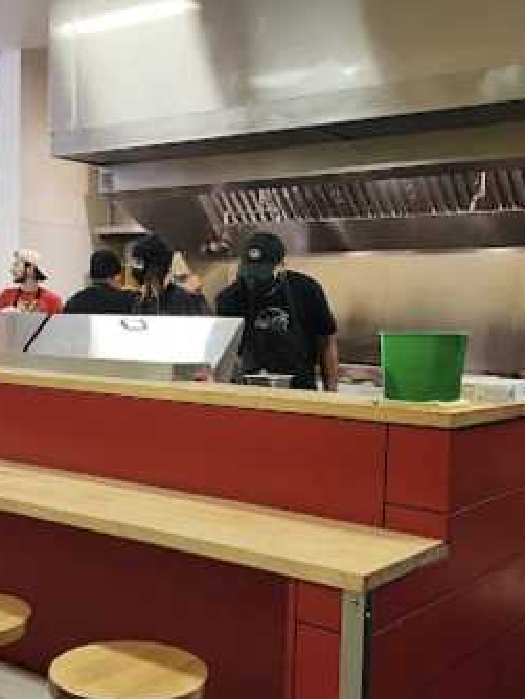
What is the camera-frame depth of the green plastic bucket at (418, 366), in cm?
218.0
